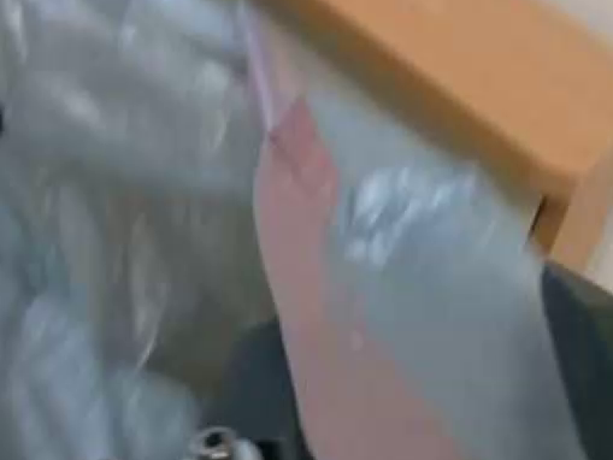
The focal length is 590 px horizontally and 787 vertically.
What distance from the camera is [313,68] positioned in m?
0.403

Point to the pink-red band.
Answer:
(348, 349)

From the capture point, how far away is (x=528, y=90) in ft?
1.219

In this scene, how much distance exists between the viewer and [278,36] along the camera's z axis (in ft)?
1.353

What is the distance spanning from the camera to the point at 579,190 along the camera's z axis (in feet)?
1.079

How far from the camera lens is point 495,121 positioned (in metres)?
0.319

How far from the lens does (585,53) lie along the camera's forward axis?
1.638ft

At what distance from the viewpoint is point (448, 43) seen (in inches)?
15.16
